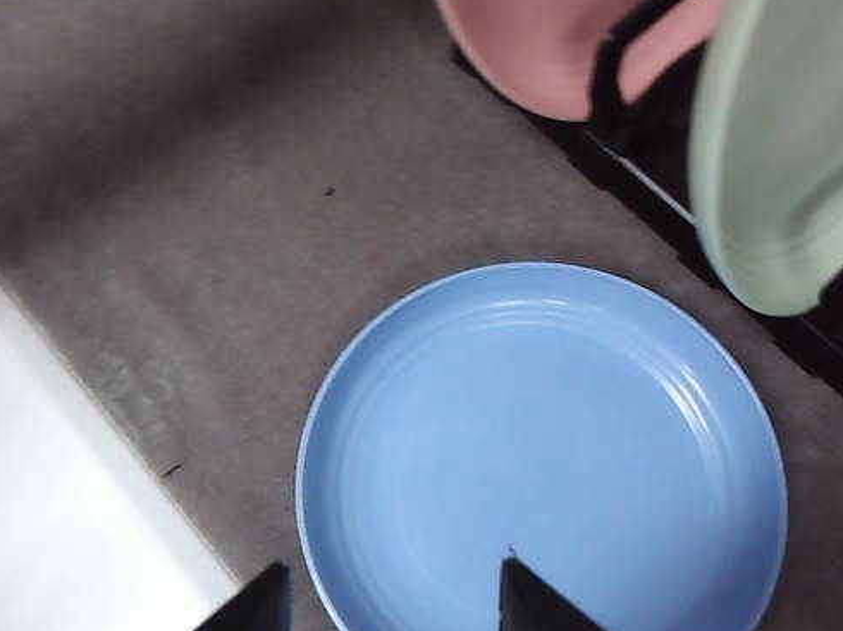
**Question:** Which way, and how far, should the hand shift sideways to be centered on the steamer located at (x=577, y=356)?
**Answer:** No steamer in this image

